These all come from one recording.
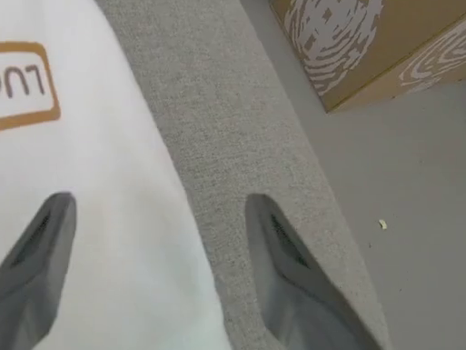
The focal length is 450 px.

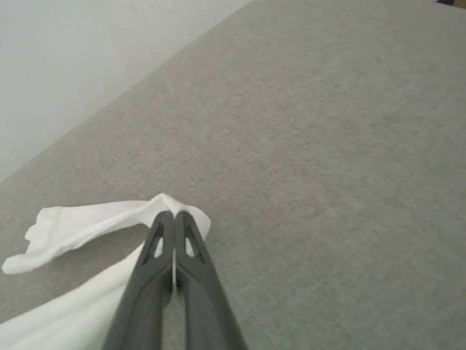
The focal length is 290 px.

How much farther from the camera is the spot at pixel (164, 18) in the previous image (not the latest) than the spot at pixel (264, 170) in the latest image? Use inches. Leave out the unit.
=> 1.5
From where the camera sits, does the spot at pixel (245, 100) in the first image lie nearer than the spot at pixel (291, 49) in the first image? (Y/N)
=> Y
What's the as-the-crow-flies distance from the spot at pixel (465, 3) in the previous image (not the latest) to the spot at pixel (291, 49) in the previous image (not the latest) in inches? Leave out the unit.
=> 12.8
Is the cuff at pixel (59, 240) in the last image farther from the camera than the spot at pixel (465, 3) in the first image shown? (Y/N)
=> N
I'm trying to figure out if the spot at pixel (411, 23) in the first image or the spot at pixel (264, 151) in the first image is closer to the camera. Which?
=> spot at pixel (264, 151) in the first image
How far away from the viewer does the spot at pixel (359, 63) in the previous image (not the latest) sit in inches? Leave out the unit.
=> 30.1
